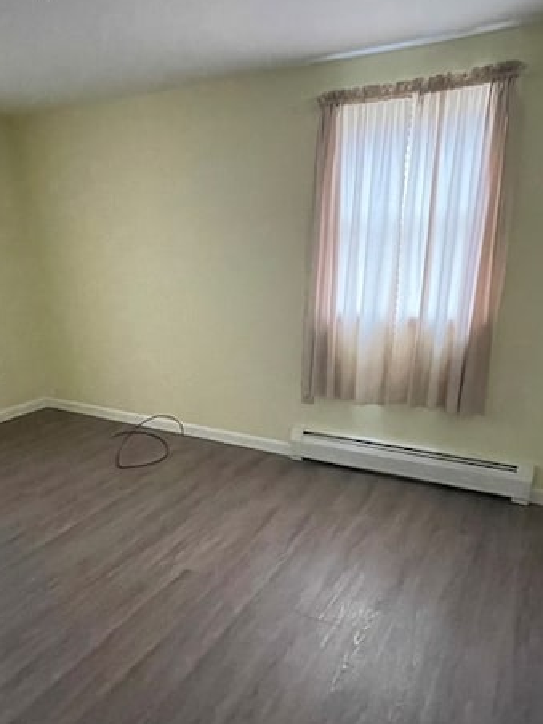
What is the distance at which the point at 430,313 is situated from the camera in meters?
3.04

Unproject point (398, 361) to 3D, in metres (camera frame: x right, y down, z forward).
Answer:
(0.67, 0.02, 3.16)

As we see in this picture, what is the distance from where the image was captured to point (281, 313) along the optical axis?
140 inches

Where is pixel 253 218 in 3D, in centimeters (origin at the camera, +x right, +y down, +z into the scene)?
(-13, -82, 352)

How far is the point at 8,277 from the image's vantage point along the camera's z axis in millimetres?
4344

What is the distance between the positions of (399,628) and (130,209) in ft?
10.3

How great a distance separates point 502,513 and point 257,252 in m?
2.02

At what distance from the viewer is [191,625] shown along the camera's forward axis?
1.99 m

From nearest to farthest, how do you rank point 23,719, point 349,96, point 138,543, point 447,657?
point 23,719
point 447,657
point 138,543
point 349,96

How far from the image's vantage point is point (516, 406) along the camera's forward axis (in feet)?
9.81

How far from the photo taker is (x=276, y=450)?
12.1 feet

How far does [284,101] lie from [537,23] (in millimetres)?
1213

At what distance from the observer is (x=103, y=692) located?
1657 mm

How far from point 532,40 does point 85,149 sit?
108 inches

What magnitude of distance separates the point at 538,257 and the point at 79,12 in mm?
2223

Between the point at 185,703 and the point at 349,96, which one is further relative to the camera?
the point at 349,96

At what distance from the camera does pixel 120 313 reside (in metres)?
4.19

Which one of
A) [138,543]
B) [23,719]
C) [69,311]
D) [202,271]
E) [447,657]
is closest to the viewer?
[23,719]

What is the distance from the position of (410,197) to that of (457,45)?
25.7 inches

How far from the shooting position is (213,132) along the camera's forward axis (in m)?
3.55

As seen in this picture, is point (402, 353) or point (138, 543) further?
point (402, 353)

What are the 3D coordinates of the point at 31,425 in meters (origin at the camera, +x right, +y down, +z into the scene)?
(-1.88, 0.51, 4.22)

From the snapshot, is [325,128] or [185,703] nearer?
[185,703]
